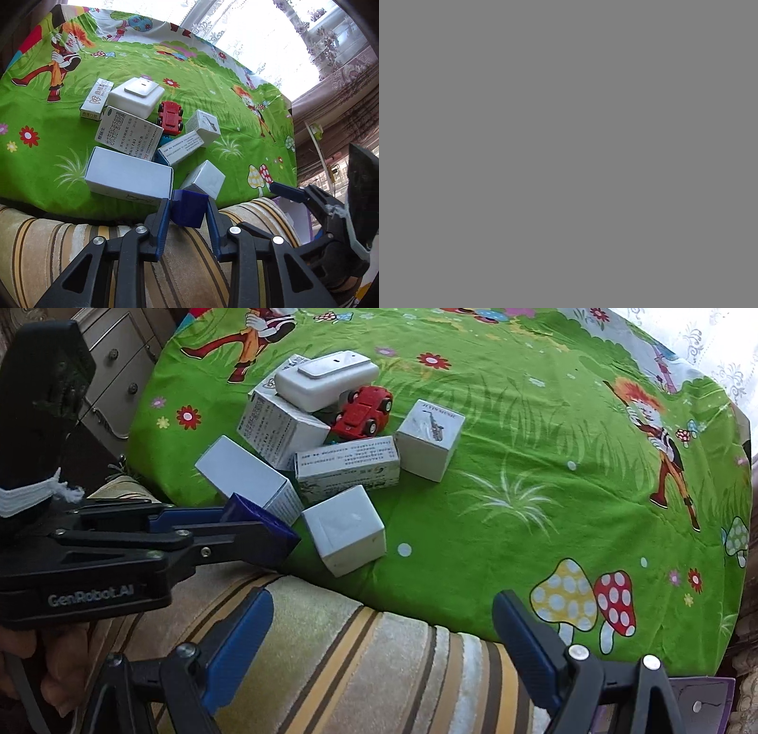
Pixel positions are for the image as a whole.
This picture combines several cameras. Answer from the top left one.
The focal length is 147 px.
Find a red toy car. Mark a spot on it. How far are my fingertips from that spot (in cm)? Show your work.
Where the fingertips would meet: pixel (186, 201), depth: about 13.1 cm
Red toy car: pixel (171, 116), depth: about 20.0 cm
Ahead = object depth - fingertip depth = 20.0 - 13.1 = 6.9 cm
Right of the fingertips: about -2.2 cm
Down from the fingertips: about -10.2 cm
Distance = sqrt(ahead^2 + right^2 + down^2) = sqrt(6.9^2 + (-2.2)^2 + (-10.2)^2) = 12.5 cm
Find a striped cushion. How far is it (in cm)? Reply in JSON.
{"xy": [71, 237], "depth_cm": 8.0}
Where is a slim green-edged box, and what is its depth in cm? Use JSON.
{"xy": [96, 99], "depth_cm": 16.0}
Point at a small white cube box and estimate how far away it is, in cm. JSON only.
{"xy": [207, 178], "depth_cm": 16.7}
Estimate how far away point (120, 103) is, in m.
0.154
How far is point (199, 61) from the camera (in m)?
0.435
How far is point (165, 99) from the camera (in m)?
0.253
